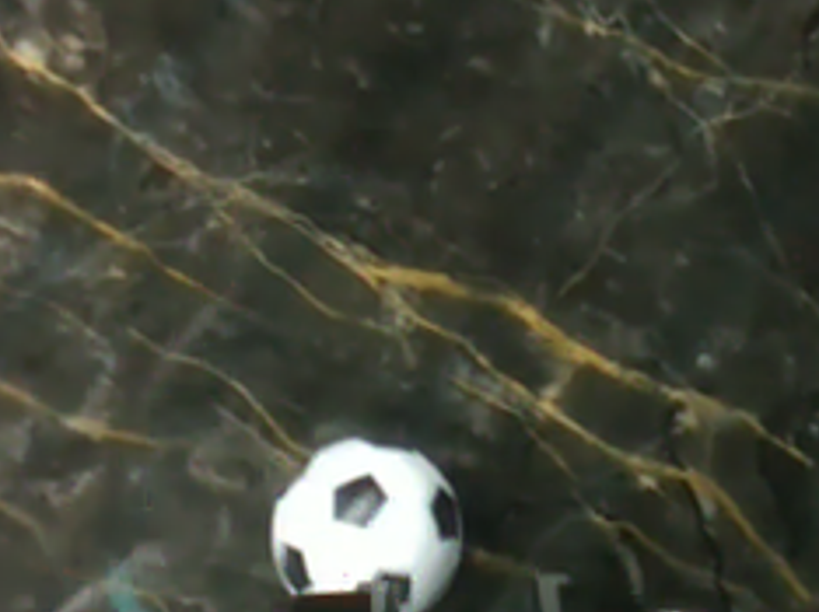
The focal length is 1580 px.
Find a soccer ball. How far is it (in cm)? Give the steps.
Pixel: (369, 505)
Endpoints: (276, 503), (460, 549)
Apparent size = √((460 - 276)² + (549 - 503)²) = 190 px
Physical size ≈ 3.6 cm
Distance = focal length · physical size / apparent size = 1580 · 3.6 / 190 = 29.9 cm
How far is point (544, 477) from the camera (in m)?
0.326
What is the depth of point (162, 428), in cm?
31.6
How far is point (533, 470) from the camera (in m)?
0.326
